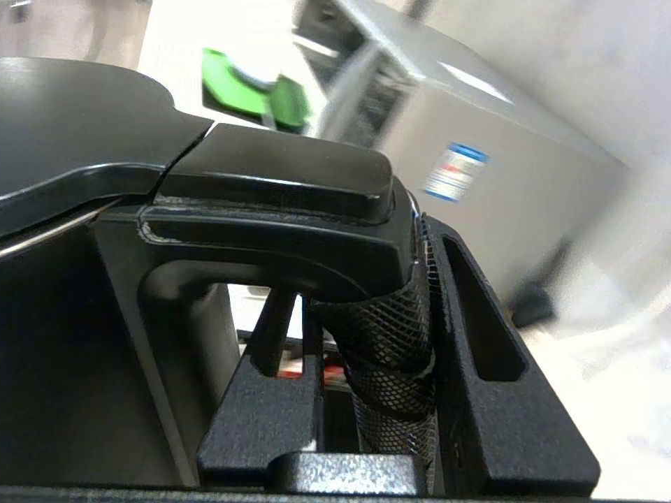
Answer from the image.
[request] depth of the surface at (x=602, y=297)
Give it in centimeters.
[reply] 61.8 centimeters
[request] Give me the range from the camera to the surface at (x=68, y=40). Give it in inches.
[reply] 49.8 inches
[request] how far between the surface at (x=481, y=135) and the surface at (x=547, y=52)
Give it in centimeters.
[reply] 42.1 centimeters
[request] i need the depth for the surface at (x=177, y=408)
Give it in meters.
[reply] 0.111 meters
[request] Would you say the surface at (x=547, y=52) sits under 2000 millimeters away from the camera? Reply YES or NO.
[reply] YES
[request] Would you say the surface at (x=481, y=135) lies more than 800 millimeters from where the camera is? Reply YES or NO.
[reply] NO
